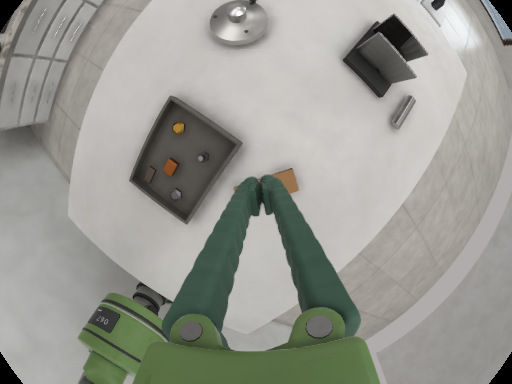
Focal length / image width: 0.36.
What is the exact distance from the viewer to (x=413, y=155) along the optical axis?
0.348 metres

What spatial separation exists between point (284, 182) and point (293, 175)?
0.92 inches

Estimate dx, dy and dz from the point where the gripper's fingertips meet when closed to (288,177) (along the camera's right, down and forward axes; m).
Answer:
(0.060, -0.030, 0.132)

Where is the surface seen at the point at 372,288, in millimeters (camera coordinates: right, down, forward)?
(1354, 1122, 1602)

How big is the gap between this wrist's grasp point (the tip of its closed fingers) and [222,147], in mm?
167

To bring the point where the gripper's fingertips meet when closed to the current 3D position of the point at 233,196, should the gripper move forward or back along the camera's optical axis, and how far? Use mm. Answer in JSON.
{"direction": "back", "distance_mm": 43}

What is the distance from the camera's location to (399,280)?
5.215ft

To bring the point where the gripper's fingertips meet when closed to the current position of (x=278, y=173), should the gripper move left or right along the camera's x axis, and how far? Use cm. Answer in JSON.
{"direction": "right", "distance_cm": 3.9}

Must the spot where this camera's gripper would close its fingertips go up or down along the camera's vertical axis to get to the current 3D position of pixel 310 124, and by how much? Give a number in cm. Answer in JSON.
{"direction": "up", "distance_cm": 13.7}

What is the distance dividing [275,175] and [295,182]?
0.044 meters

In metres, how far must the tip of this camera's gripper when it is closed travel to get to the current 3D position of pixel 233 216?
0.092

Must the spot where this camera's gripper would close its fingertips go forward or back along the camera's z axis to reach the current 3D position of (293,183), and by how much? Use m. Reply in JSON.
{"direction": "forward", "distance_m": 0.136}

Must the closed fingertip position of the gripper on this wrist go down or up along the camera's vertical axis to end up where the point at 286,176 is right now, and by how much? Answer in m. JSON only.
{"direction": "up", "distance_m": 0.032}

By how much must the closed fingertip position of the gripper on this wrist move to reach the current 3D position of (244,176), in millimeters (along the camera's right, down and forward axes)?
(-30, -33, 146)

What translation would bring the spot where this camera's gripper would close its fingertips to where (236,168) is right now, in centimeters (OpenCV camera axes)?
(-4.7, -4.9, 14.0)

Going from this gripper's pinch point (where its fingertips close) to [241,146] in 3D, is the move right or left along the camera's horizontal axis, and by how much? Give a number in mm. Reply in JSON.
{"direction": "left", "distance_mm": 36}

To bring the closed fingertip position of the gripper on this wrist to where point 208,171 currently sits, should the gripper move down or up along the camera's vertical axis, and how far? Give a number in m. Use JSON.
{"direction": "up", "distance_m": 0.043}

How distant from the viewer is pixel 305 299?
0.066 metres

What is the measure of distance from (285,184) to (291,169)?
0.034 meters

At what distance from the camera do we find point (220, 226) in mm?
133
